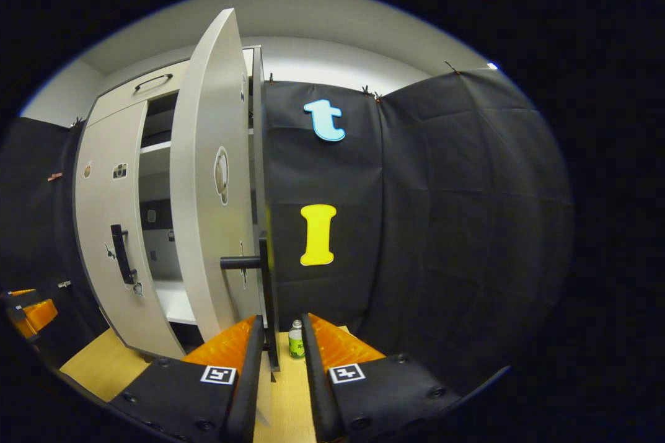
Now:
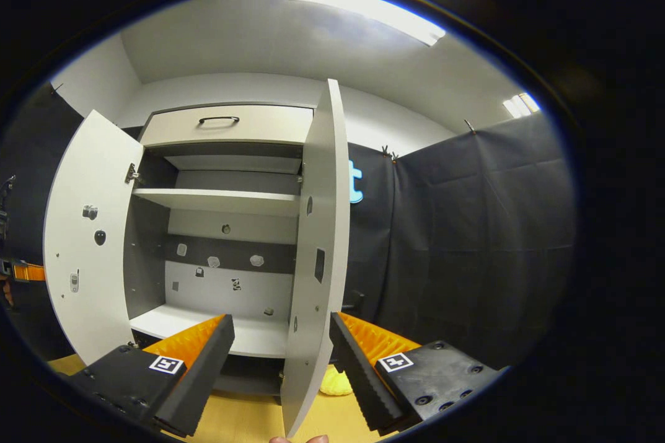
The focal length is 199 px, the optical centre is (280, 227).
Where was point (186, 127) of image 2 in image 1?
[125, 98]
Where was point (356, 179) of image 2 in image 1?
[334, 117]
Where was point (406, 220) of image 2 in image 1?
[398, 159]
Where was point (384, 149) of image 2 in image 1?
[365, 89]
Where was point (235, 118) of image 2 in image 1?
[169, 75]
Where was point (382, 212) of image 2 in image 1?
[371, 150]
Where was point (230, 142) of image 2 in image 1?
[164, 96]
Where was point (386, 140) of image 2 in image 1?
[367, 82]
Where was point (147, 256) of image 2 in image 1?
hidden
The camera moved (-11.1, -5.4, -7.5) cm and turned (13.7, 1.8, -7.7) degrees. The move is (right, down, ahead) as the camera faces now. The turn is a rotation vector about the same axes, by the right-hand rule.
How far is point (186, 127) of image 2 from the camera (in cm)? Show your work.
Match in image 1: (125, 98)
Lens distortion: too large to triangulate
Estimated depth: about 42.7 cm
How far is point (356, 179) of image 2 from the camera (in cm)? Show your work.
Match in image 1: (334, 117)
Lens distortion: too large to triangulate
Estimated depth: about 98.3 cm
